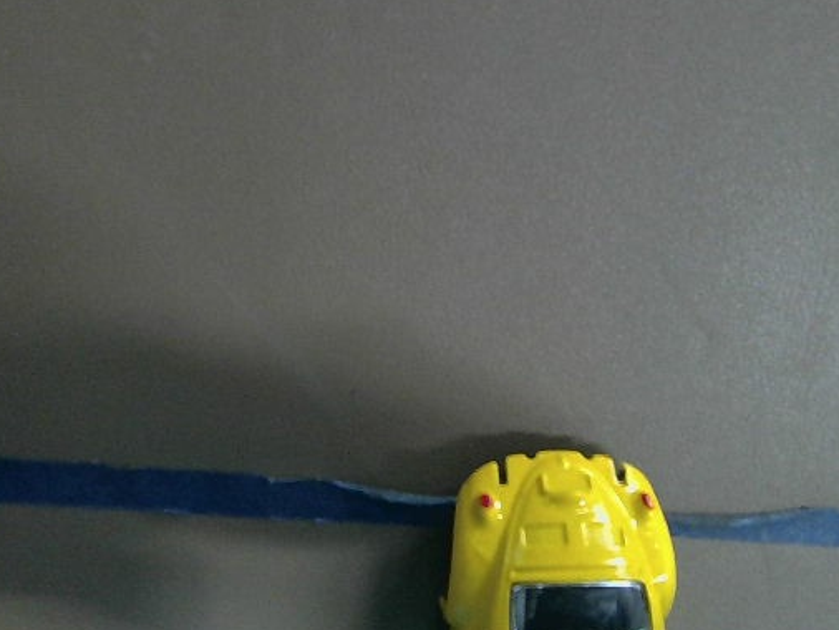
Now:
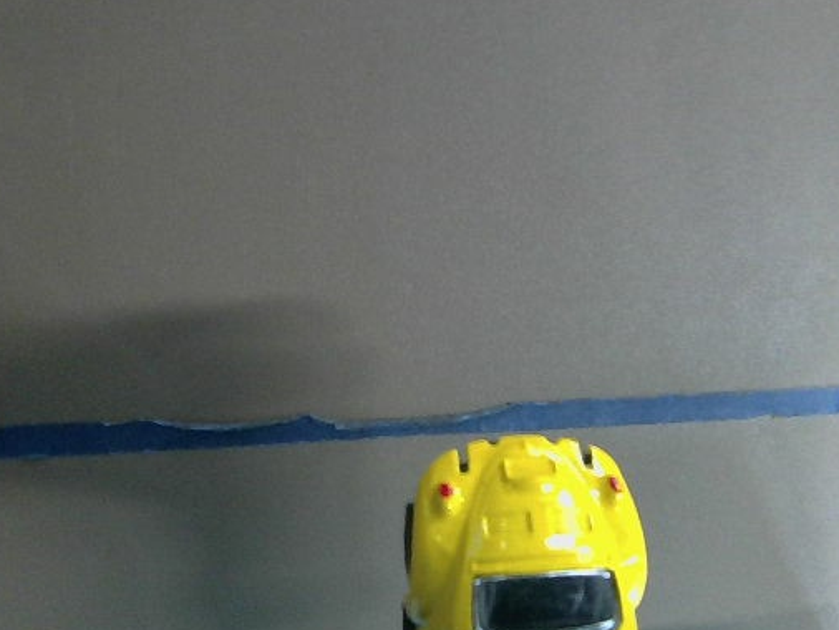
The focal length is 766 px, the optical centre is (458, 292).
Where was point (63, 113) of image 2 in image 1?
[264, 41]
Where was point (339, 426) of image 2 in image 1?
hidden
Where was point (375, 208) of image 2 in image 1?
[666, 220]
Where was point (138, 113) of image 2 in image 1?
[366, 52]
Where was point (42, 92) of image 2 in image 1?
[237, 6]
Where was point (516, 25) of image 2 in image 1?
out of view
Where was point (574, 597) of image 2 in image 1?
moved
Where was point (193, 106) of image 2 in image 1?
[442, 51]
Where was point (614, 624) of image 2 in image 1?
moved
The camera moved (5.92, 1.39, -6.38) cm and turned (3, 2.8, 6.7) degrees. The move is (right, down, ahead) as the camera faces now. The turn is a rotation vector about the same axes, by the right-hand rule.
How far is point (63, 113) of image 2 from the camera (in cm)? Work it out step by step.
Same point in image 1: (264, 41)
Lens distortion: small
Without the rotation = (264, 41) rotated by (-3, -2.8, -6.7) degrees = (201, 108)
Shift in x = 201 - 63 = 138 px
Pixels from centre = 201 - 458 = -257 px
Depth = (focal length * move right - pixels from centre * move ahead) / shift = (766 * 5.92 - (-257) * (-6.38)) / 138 = (4534.72 - 1639.66) / 138 = 2895.06 / 138 = 21.0 cm
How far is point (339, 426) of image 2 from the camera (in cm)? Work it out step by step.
Same point in image 1: hidden, so can't triangulate
Depth: about 23.6 cm
